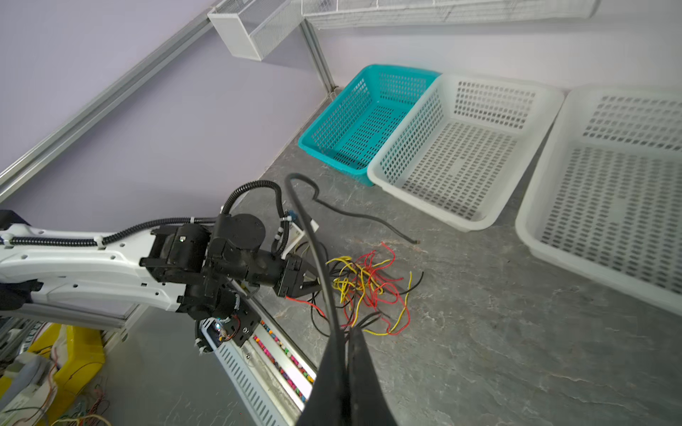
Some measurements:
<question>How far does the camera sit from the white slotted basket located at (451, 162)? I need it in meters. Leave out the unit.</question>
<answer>0.583</answer>
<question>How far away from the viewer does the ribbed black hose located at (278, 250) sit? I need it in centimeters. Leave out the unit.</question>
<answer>41.5</answer>
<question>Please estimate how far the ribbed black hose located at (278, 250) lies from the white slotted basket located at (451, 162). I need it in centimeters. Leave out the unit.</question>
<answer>44.5</answer>
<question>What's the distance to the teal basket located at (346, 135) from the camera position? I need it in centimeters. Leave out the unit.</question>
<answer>76.7</answer>
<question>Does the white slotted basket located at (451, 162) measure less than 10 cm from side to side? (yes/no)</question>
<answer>No</answer>
